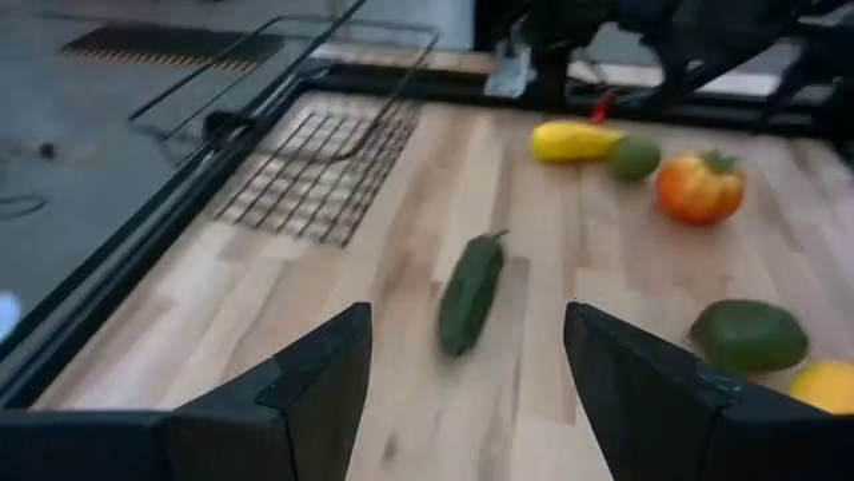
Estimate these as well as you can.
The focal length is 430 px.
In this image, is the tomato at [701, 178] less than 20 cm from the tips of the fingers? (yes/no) No.
